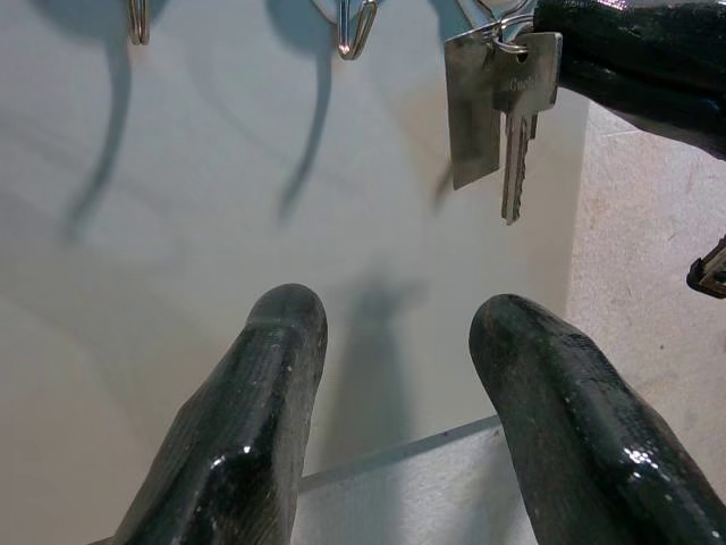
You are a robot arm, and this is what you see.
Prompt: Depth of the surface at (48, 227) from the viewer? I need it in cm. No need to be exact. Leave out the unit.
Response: 12

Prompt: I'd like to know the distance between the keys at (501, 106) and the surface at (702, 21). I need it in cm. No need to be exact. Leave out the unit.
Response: 6

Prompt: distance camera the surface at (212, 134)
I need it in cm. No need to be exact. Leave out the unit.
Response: 13

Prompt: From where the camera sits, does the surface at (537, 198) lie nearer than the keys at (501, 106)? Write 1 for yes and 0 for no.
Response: 0

